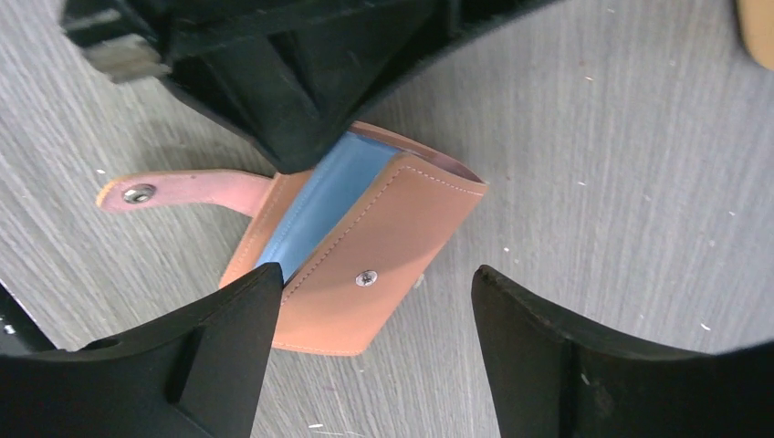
tool tip to the card holder at x=361, y=268 = 0.5 cm
